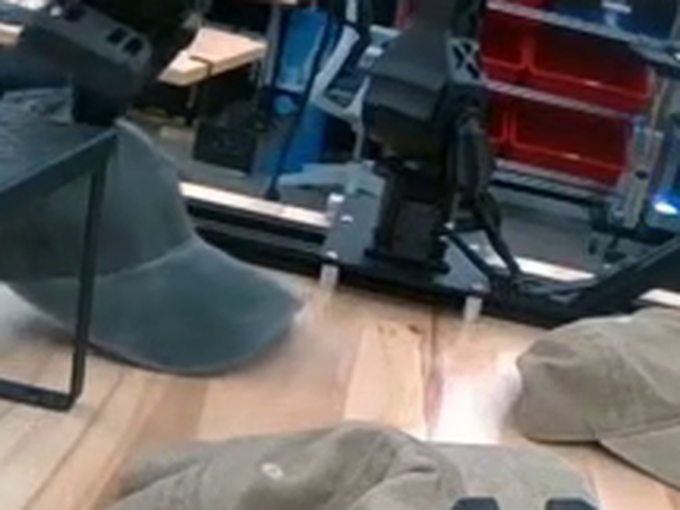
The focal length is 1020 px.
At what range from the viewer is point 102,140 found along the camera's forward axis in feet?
1.47

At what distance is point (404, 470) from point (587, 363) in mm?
224

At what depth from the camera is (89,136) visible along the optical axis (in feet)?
1.45

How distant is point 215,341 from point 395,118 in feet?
0.72

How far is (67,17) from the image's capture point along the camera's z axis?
0.49 meters

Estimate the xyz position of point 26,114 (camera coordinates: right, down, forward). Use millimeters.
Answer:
(-129, -57, 449)

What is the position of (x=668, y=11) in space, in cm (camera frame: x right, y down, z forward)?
(141.0, -103.5, 437.5)

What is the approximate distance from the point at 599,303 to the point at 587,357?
0.19 meters

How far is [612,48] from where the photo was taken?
14.643ft

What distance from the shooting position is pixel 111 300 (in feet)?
1.90

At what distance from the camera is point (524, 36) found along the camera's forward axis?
4482 millimetres

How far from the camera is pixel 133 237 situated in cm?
59.1

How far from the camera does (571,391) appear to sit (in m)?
0.57

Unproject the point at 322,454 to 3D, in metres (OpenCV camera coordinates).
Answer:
(-0.006, 0.080, 0.403)

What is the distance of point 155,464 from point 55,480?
1.90 inches

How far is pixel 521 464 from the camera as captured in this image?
43.5cm

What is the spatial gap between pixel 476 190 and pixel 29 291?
0.33m

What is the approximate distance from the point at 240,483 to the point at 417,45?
1.347 feet
